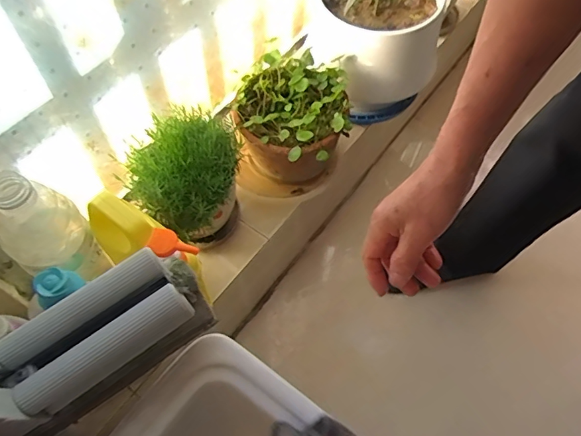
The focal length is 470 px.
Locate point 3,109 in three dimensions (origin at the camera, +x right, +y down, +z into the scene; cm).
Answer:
(-32.1, -12.1, 52.0)

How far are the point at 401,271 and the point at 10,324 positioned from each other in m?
0.35

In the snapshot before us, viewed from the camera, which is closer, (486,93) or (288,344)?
(486,93)

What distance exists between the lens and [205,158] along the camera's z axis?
0.64 m

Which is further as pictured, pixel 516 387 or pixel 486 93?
pixel 516 387

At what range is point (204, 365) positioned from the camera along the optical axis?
1.250 feet

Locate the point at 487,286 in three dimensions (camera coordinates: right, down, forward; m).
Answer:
(0.410, 0.142, 0.971)

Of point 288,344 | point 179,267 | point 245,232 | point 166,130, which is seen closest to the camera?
point 179,267

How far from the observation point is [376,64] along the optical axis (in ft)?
2.58

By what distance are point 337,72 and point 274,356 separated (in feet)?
1.74

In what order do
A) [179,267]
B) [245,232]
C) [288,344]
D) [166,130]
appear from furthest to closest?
1. [288,344]
2. [245,232]
3. [166,130]
4. [179,267]

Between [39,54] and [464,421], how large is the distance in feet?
2.98

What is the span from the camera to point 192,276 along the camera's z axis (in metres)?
0.34

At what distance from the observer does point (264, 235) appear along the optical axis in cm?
77.8

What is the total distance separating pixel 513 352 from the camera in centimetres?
94.9

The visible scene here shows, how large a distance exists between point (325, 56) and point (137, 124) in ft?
1.08

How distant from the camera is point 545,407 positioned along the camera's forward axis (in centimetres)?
91.7

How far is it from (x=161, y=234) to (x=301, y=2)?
25.84 inches

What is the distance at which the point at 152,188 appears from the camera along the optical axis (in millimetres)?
621

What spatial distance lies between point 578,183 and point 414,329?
0.43m

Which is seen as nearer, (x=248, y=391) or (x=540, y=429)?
(x=248, y=391)

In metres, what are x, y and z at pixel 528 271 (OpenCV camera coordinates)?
(0.504, 0.113, 0.984)

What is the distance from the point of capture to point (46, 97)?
55.7 cm
